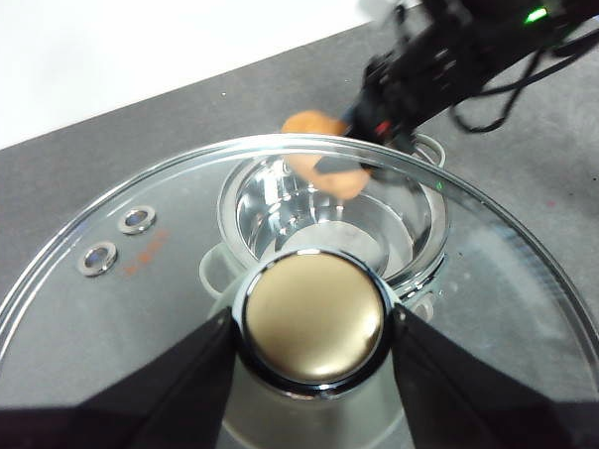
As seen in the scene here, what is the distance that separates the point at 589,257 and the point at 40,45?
31.37 inches

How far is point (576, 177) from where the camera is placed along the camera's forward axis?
645 millimetres

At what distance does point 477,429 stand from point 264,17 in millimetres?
849

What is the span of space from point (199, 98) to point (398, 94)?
53.7 cm

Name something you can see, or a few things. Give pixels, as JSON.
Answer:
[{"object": "glass lid", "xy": [117, 307]}, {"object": "pot", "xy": [428, 214]}]

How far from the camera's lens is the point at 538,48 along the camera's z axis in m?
0.289

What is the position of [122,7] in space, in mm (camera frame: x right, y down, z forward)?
(-260, -320, 677)

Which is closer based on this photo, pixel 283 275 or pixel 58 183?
pixel 283 275

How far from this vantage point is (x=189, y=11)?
73.6 cm

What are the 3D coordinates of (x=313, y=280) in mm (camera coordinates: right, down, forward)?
(4, 15, 124)

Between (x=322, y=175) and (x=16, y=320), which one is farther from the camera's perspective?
(x=322, y=175)

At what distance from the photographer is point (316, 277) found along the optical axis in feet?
0.409

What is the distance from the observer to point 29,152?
72.7cm

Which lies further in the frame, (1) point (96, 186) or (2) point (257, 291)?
(1) point (96, 186)

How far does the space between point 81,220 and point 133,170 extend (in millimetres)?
520

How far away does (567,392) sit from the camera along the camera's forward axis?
0.166 metres

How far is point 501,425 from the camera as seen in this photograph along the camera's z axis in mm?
68

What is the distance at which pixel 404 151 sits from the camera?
0.355 m
